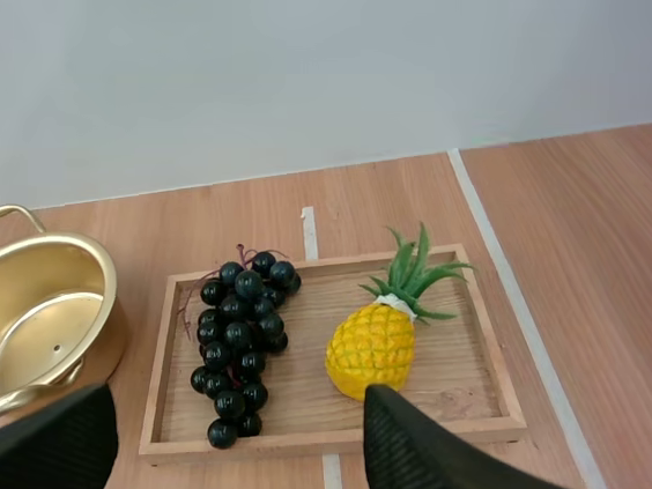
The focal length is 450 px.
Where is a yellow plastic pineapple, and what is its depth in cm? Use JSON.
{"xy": [372, 346], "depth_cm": 28.7}
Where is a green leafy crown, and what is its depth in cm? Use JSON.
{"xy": [408, 274], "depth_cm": 32.7}
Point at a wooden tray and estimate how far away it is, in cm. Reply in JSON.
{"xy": [460, 384], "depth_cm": 32.3}
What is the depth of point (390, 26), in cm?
37.8
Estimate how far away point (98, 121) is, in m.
0.442
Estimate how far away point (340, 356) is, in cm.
29.3
